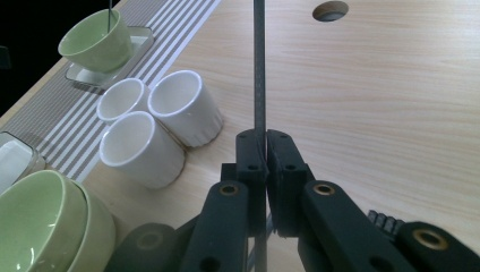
Can you confirm whether the white cup near <179, 112> is wider than 33 mm?
(A) No
(B) Yes
(B) Yes
Toward the striped placemat near <56, 122>, does the green bowl near <42, 202> need to move up or down in the image?
(A) up
(B) down
(A) up
Left or right: which way does the white cup near <179, 112> travel to reach the green bowl near <42, 202> in this shot?
(A) right
(B) left
(B) left
